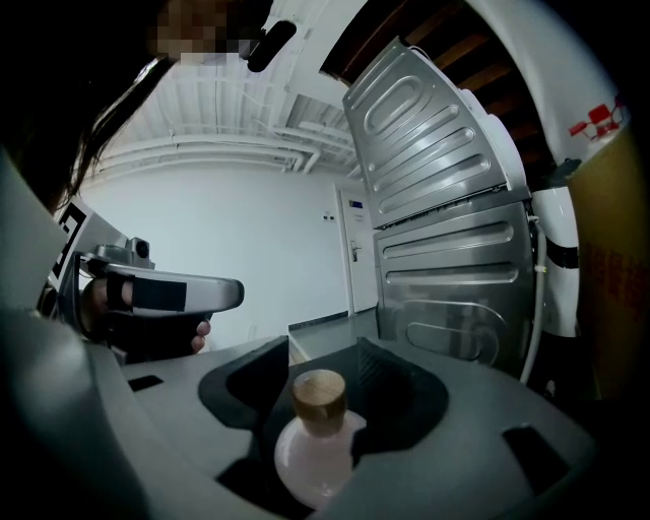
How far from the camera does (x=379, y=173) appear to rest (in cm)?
52.5

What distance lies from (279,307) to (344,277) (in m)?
0.975

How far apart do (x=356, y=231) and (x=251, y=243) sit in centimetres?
153.3

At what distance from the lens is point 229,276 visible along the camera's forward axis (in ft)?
5.013

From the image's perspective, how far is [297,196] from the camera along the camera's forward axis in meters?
1.979

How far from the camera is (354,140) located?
611 mm

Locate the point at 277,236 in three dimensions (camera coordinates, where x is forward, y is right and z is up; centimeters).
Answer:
(181.5, -54.6, 30.9)

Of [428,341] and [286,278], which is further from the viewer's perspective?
[286,278]

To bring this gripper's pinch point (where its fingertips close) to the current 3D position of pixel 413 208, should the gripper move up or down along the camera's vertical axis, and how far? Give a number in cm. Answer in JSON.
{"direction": "up", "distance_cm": 22.0}

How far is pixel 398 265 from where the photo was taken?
50.0 centimetres

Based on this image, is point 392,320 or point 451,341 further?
point 392,320

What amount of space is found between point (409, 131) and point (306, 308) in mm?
1888

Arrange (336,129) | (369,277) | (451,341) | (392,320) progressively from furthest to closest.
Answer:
(369,277) > (336,129) > (392,320) > (451,341)

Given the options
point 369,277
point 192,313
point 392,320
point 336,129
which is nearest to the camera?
point 192,313

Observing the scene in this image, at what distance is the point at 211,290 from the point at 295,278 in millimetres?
1793

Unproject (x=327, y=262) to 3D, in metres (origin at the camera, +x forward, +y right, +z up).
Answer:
(2.066, 0.069, -0.016)

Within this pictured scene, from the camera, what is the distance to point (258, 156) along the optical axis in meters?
1.671

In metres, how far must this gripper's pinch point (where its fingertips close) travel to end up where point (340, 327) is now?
1.835

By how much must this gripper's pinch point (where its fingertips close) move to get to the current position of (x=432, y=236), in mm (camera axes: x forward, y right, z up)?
(280, 325, 126)

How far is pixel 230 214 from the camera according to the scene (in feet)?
5.205

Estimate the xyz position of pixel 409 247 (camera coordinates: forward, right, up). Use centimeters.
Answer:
(45.7, 28.4, 4.6)

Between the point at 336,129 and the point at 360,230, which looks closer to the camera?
the point at 336,129

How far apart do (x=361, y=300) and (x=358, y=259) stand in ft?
2.026

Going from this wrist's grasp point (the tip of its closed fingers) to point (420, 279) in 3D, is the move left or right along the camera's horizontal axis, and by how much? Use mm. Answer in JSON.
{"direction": "right", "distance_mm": 314}

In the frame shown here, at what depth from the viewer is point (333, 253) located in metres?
2.123

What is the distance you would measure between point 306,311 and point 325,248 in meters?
0.871

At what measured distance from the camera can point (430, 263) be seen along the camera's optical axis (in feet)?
1.306
